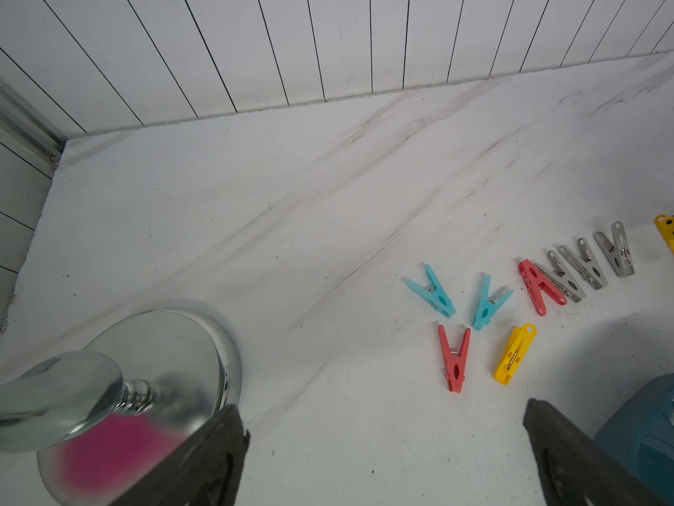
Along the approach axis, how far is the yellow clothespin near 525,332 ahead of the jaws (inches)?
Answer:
5.4
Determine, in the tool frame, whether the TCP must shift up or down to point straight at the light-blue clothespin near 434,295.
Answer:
down
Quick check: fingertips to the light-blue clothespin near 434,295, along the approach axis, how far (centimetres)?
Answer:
17.4
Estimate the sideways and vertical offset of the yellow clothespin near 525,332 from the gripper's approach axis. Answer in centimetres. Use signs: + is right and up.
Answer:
[13.2, -9.0]
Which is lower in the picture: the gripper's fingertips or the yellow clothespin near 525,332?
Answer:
the gripper's fingertips
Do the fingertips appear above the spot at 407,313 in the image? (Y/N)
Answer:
N
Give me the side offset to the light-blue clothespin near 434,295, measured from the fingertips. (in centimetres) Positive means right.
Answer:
5.6
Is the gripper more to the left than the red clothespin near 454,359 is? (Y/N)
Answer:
Y
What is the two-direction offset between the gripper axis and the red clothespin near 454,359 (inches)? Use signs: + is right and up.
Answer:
[2.7, -4.4]
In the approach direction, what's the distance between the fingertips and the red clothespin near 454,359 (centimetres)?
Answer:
12.8
